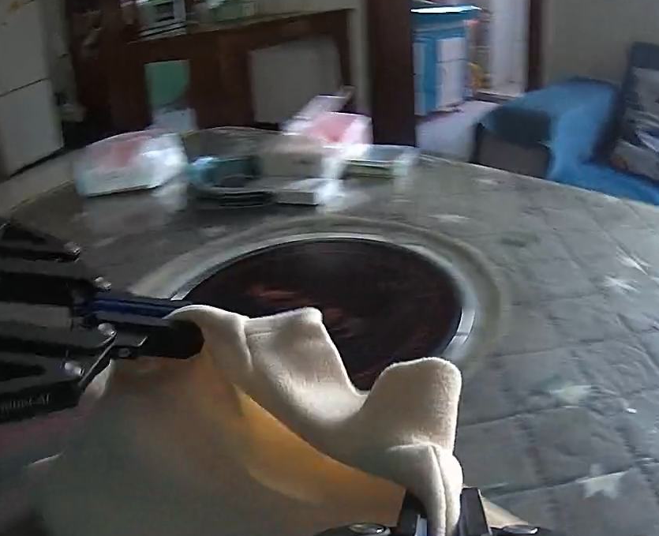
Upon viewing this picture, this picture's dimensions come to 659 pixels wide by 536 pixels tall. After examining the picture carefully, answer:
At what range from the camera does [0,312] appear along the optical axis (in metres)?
0.23

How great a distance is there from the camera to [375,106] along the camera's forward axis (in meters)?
2.75

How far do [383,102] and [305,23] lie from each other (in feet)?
1.79

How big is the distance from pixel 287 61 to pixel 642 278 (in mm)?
2614

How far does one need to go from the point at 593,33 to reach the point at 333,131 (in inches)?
68.26

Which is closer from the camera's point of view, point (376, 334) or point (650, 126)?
point (376, 334)

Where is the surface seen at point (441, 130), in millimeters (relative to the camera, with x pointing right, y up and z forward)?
(621, 806, 3301)

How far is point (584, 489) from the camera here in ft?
0.81

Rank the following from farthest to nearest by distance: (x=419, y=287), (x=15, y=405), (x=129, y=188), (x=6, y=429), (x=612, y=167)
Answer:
(x=612, y=167) > (x=129, y=188) > (x=419, y=287) > (x=6, y=429) > (x=15, y=405)

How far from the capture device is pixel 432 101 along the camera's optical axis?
3.48 metres

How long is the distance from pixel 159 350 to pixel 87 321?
0.122 ft

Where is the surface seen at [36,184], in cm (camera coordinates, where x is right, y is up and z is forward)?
(-196.4, 61.3, 355.2)

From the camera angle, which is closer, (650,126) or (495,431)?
(495,431)

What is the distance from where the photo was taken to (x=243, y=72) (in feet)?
8.60

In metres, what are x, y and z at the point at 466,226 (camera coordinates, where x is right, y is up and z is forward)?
(0.124, 0.039, 0.530)

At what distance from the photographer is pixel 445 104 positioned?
361.9cm

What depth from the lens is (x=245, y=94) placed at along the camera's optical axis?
2758 mm

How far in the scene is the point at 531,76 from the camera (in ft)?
7.13

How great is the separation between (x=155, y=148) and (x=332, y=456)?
2.144ft

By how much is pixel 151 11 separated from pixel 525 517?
517.2 centimetres

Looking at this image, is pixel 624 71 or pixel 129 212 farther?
pixel 624 71

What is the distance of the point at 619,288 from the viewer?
41.1 cm

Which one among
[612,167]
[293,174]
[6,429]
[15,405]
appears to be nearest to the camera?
[15,405]
